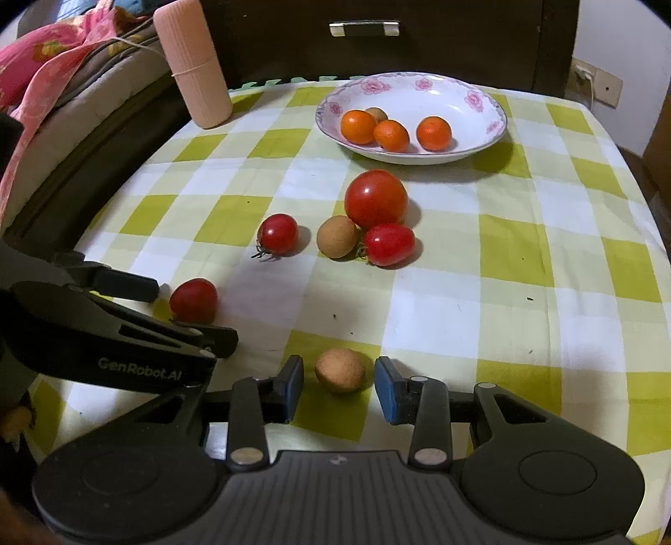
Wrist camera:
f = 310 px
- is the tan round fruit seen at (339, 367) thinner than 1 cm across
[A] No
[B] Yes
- A
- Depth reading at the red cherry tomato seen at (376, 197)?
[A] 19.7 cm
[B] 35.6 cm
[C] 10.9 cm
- A
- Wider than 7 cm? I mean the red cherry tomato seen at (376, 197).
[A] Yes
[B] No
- B
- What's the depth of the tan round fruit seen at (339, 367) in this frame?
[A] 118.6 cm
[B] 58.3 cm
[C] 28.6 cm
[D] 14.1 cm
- D
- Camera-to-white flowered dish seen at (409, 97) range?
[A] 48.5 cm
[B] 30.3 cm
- B
